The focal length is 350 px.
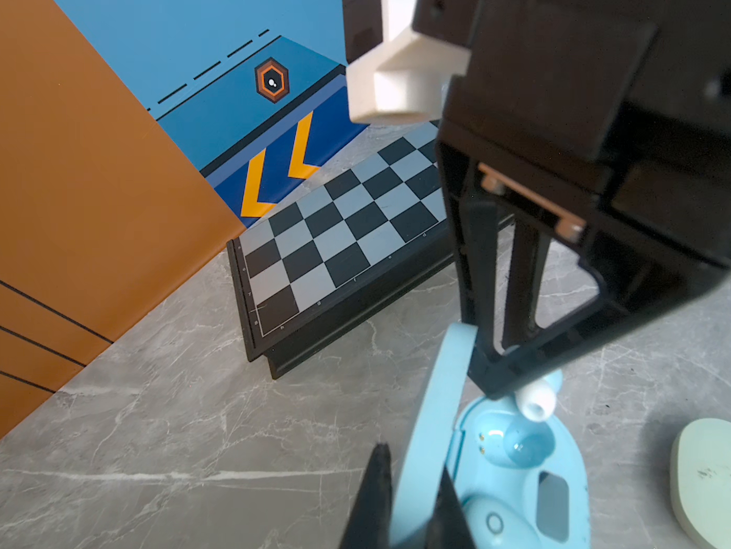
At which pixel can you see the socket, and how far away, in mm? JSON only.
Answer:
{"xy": [519, 440], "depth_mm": 107}

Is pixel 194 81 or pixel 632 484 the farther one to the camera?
pixel 194 81

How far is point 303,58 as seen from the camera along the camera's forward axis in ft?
1.51

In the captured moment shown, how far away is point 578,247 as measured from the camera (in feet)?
0.22

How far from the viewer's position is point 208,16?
386 mm

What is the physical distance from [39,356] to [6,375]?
1.17 inches

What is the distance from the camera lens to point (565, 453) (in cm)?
10.2

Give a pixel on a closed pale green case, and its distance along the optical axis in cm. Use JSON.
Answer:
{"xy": [726, 487], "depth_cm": 15.6}

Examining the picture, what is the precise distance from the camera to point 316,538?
244 millimetres

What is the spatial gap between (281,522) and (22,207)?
0.36m

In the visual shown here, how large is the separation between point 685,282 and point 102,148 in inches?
18.66

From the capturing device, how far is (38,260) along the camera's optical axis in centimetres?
39.6

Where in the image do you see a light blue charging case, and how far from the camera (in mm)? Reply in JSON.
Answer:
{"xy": [564, 498], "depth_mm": 94}

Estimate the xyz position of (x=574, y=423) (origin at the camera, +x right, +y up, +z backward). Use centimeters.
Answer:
(13.7, -9.1, -21.8)

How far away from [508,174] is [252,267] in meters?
0.33

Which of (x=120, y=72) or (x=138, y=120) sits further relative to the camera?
(x=138, y=120)

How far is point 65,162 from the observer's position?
0.37 metres

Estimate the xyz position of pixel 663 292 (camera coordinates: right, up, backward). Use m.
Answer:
(0.051, -0.003, -0.055)

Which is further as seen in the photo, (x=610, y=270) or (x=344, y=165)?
(x=344, y=165)

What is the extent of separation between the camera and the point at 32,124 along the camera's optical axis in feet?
1.14
